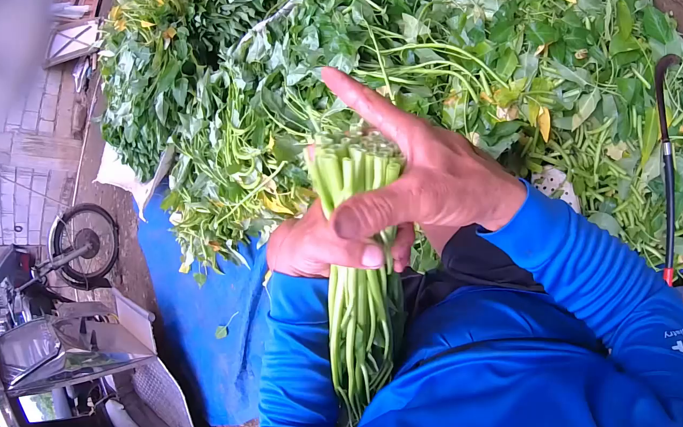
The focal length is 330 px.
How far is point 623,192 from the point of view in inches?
20.17

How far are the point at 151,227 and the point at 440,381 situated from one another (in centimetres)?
168.7

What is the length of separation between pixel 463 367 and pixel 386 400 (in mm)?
93

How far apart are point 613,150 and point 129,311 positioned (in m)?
1.94

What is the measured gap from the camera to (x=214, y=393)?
1.29 metres

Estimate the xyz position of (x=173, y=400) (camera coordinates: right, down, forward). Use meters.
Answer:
(-0.857, 0.910, 1.286)

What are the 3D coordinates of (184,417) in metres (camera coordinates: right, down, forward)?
(-0.794, 0.975, 1.248)

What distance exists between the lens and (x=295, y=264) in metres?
0.31

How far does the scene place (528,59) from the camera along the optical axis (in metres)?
0.56

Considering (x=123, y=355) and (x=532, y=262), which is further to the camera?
(x=123, y=355)

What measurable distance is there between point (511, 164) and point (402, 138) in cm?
52.5

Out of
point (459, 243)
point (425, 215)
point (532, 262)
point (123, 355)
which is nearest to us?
point (425, 215)

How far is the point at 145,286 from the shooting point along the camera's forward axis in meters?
1.65

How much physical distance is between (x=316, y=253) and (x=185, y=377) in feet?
5.35

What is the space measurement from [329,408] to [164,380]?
1410 mm

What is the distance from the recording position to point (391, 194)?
8.43 inches

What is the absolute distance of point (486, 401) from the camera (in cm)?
23.6

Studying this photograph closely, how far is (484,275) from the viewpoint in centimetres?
41.8

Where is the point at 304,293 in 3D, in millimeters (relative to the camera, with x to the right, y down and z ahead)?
(-39, 83, 337)

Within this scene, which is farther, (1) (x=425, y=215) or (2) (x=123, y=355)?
(2) (x=123, y=355)

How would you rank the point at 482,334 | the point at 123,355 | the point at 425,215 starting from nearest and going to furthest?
the point at 425,215 < the point at 482,334 < the point at 123,355

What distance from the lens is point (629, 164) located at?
0.47 m
